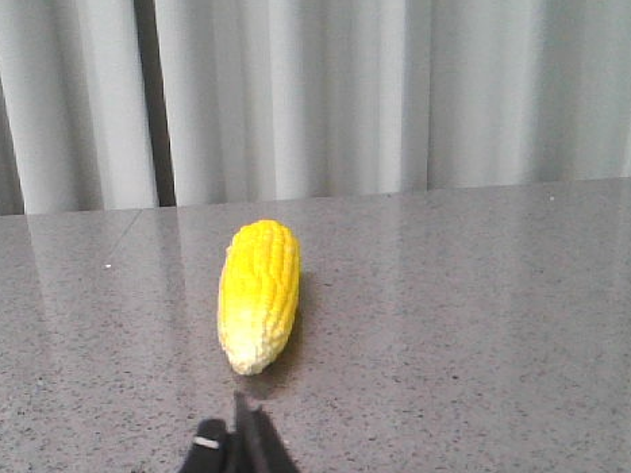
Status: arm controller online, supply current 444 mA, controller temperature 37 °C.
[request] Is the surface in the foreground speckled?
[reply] Yes, it is.
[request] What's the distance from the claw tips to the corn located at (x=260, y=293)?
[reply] approx. 10 in
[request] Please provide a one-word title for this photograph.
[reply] Corn
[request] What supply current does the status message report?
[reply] The reported supply current is 444 mA.
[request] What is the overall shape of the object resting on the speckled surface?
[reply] Elongated with a tapered end
